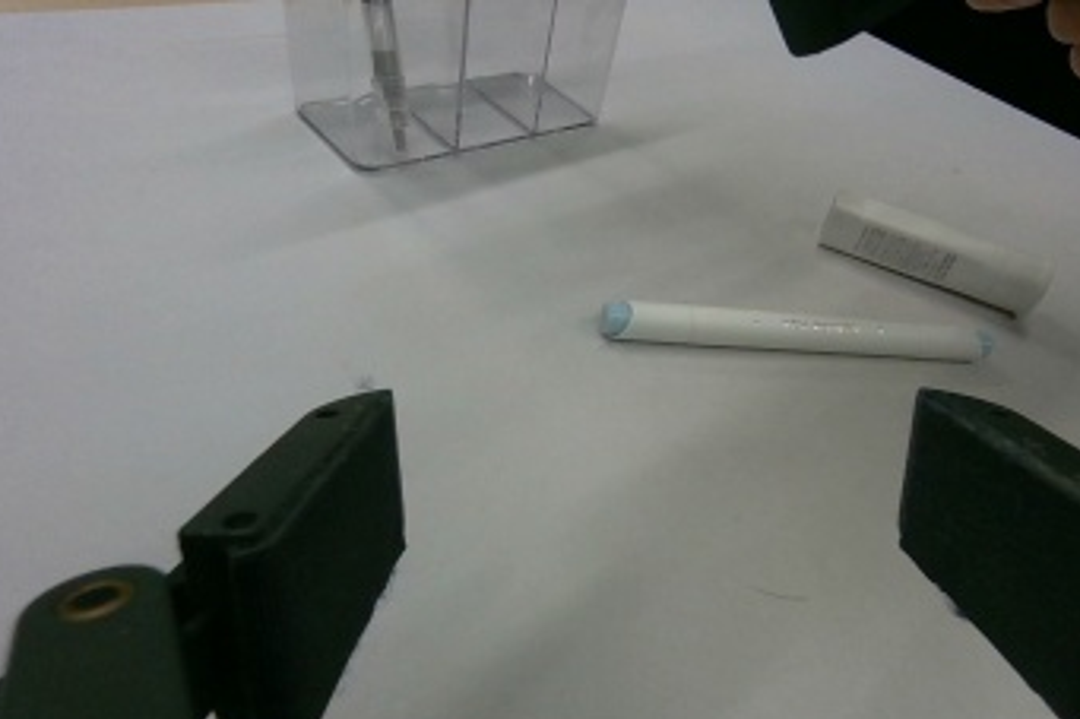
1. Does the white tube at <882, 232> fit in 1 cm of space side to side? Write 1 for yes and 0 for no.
0
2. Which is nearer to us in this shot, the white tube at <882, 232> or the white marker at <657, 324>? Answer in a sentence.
Comparing the white tube at <882, 232> with the white marker at <657, 324>, the nearer to the camera is the white marker.
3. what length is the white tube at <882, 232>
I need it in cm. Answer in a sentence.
The longest visible dimension of the white tube at <882, 232> is 8.8 cm.
